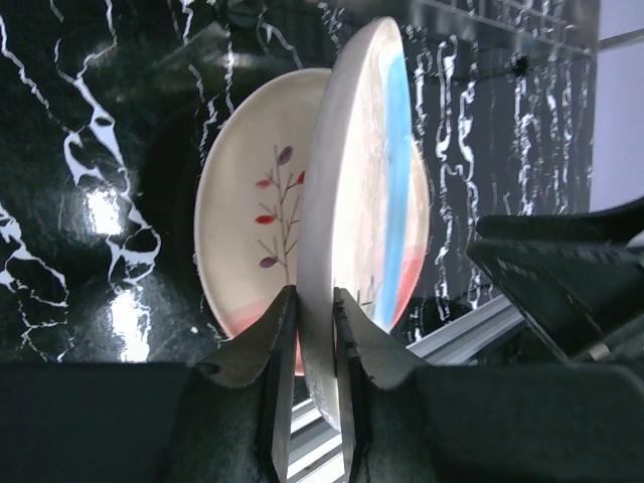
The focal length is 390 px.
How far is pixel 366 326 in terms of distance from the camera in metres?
0.102

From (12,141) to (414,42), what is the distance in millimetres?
295

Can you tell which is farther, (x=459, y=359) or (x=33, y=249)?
(x=459, y=359)

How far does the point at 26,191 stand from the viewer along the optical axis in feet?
0.565

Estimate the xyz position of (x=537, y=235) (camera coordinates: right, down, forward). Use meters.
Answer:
(0.150, -0.007, 0.274)

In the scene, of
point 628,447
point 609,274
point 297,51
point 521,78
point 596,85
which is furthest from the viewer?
point 596,85

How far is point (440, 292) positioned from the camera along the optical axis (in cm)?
39.4

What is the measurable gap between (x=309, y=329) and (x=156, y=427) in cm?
10.9

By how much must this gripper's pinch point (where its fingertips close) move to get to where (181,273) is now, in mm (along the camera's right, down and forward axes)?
(-78, -3, 72)

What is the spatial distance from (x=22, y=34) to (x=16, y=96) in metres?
0.026

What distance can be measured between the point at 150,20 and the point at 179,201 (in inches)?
3.65

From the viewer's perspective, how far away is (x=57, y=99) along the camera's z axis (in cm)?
17.6

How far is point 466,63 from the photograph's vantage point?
383 mm

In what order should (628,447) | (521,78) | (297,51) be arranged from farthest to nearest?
(521,78)
(297,51)
(628,447)

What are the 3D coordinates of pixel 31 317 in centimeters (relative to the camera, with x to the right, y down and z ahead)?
(-13.4, 3.3, 17.8)

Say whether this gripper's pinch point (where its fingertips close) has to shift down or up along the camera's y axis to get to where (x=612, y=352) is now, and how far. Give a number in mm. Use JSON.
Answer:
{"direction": "down", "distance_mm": 36}

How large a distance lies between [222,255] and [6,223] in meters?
0.100

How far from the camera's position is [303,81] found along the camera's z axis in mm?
244

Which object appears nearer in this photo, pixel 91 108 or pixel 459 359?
pixel 91 108

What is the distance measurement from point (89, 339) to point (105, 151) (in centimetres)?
9.4

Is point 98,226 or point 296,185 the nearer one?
point 98,226

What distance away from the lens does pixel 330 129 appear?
134mm

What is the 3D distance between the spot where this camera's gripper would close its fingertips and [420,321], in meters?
0.251

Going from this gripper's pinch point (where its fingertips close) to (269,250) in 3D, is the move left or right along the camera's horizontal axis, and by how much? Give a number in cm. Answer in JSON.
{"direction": "left", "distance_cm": 3.2}

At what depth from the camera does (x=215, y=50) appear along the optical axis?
221mm

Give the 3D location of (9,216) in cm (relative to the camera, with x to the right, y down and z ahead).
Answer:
(-13.7, -1.2, 16.9)

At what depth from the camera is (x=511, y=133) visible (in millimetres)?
457
